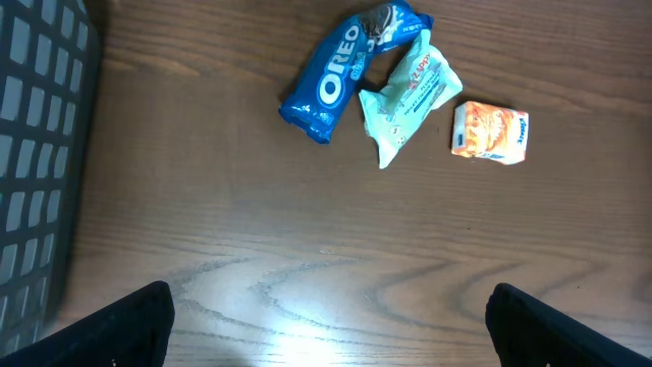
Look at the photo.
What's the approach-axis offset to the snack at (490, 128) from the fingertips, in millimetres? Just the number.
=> 265
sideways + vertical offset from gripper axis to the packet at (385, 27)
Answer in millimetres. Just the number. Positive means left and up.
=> -55, 68
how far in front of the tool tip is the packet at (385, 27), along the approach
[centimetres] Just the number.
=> 28.1
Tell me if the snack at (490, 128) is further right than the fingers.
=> yes
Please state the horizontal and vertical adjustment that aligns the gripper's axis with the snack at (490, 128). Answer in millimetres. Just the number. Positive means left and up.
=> -170, -28
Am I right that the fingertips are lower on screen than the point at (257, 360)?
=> no
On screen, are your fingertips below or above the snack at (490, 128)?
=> below
